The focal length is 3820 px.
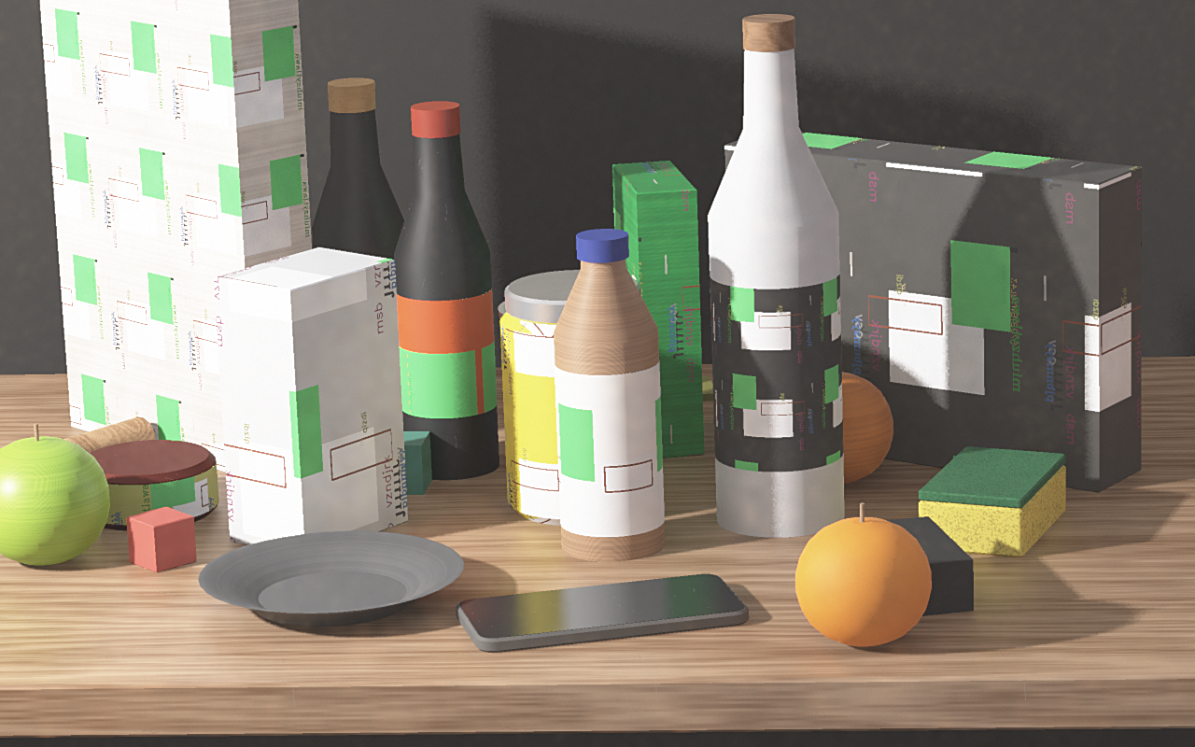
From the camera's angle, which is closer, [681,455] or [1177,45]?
[681,455]

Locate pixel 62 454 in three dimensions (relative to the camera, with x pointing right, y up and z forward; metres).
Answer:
(-0.311, -0.047, 2.215)

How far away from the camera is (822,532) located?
2.039 metres

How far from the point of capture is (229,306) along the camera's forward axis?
2223 millimetres

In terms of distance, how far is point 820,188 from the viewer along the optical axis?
2.208m

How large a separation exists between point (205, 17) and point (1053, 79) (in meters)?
0.674

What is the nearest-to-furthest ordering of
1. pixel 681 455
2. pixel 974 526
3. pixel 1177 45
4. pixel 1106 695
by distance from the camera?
pixel 1106 695 → pixel 974 526 → pixel 681 455 → pixel 1177 45

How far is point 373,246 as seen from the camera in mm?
2432

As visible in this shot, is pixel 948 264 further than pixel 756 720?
Yes

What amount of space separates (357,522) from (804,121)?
608 millimetres

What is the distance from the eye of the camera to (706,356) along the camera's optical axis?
277.2 cm

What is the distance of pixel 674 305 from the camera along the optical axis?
7.814ft

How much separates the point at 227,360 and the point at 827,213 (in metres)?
0.361

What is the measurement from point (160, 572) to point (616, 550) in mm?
265

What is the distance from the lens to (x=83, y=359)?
8.203ft

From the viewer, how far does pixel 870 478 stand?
234.8 cm

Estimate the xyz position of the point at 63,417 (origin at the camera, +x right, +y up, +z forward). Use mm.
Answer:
(-357, -30, 2550)
